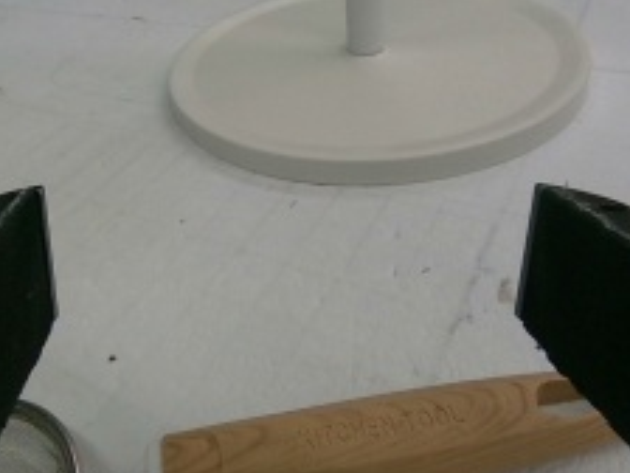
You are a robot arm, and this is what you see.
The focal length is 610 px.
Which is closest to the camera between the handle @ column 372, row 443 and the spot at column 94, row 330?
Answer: The handle @ column 372, row 443, by the look of it.
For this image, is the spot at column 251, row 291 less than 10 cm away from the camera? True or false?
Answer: False.
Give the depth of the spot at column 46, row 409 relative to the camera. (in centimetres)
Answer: I'd estimate 17.4 cm.
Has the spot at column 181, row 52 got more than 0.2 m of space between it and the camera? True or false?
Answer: True.
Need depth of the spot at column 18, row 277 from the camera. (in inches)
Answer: Roughly 3.2 in.
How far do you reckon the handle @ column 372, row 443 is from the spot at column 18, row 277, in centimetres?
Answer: It's about 9.4 cm.
